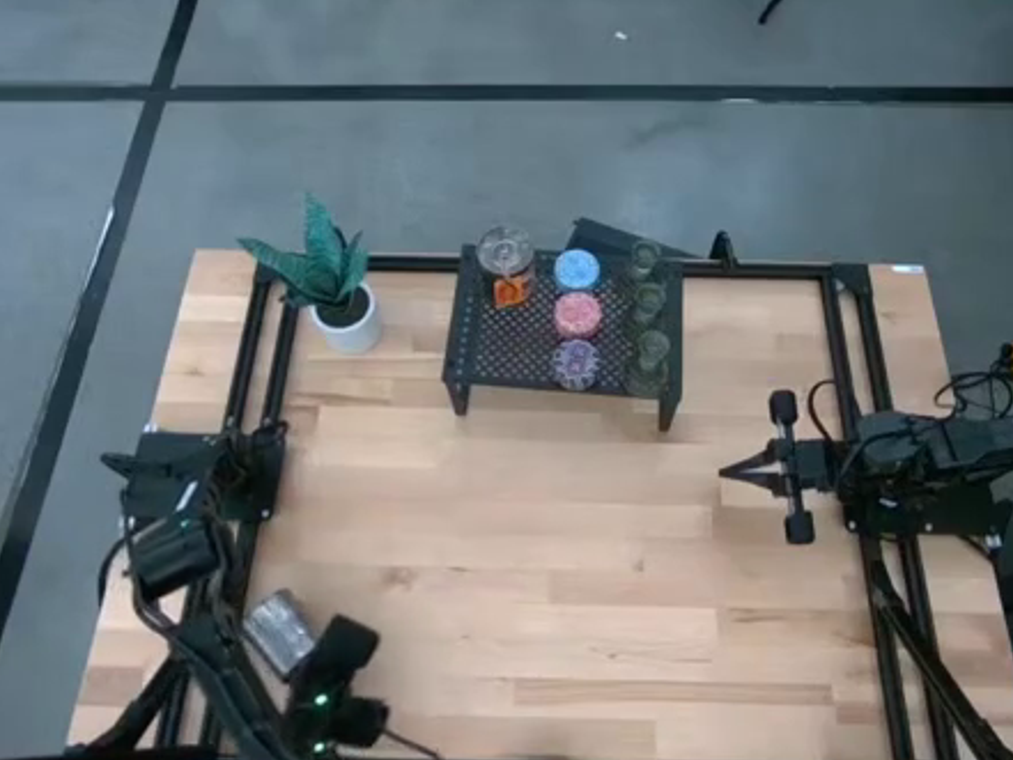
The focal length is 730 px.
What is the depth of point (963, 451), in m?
0.847
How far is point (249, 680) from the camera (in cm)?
66.5
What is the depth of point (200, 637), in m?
0.635
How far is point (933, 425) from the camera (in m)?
0.861
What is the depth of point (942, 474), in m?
0.840
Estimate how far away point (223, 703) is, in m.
0.649
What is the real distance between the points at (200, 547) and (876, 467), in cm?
71.2
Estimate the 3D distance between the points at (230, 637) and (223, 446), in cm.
32.2
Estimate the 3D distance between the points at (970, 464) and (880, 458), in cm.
13.1
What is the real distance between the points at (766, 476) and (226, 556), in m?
0.609
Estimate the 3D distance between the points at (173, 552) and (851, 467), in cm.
73.2
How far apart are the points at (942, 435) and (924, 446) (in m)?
0.036
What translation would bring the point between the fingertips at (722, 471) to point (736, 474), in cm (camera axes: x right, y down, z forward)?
1.4, 0.1, -1.2
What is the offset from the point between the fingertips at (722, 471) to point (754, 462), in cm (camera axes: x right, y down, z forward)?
3.6, -1.3, -1.8
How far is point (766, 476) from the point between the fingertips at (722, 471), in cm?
5.4
